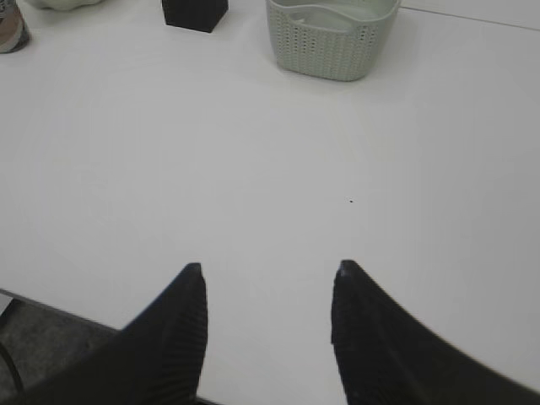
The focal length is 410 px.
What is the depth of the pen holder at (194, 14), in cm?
57.3
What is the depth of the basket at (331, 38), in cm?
48.3
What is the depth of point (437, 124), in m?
0.478
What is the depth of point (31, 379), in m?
1.028
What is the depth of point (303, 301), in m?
0.349
